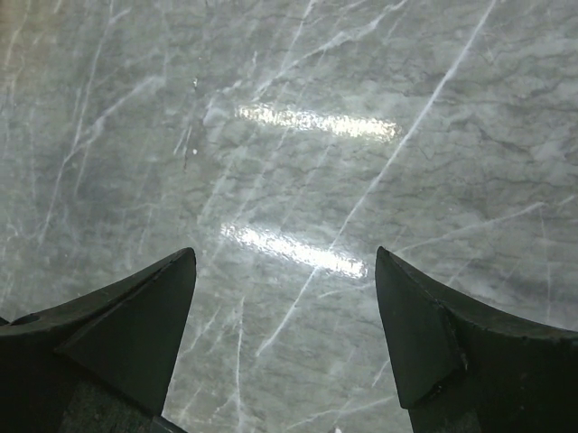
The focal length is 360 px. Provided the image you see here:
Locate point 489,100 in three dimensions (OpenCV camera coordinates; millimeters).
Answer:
(112, -66, 203)

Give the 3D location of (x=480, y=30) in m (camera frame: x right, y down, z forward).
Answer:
(0.106, -0.106, 0.202)

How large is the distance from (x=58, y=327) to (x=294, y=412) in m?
0.25

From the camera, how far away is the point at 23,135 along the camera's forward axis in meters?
0.40

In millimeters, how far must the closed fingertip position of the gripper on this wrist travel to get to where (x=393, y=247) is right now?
109

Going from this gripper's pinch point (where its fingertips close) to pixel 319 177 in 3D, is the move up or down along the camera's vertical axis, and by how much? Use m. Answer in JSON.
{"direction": "up", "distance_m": 0.045}

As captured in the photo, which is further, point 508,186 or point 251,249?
point 251,249

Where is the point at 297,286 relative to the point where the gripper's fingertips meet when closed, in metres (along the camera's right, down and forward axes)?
(0.006, 0.035, 0.115)

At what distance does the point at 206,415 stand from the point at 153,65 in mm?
312

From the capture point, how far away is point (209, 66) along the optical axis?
0.28 m

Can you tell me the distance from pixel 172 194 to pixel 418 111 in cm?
20.9

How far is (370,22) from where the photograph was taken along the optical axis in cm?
22.7

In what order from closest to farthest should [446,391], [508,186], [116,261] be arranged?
[446,391] → [508,186] → [116,261]

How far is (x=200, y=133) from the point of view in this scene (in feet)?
0.96

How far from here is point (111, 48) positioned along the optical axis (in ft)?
1.07

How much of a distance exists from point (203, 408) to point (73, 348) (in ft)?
0.94

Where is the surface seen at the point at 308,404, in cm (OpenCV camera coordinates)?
(0.9, 14.5, 26.9)

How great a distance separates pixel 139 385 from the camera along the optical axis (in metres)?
0.10

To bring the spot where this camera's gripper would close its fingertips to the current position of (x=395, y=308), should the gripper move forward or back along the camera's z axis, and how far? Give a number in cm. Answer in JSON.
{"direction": "back", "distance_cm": 3.0}

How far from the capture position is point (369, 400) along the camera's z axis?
0.25 meters

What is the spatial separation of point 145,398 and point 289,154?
0.19 metres

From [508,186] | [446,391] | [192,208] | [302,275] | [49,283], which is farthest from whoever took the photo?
[49,283]

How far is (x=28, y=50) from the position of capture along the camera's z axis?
37.9cm

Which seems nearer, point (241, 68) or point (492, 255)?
point (492, 255)

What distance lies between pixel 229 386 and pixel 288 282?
0.11 m

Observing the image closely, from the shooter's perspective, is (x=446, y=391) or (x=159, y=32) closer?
(x=446, y=391)

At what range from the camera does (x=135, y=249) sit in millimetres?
335
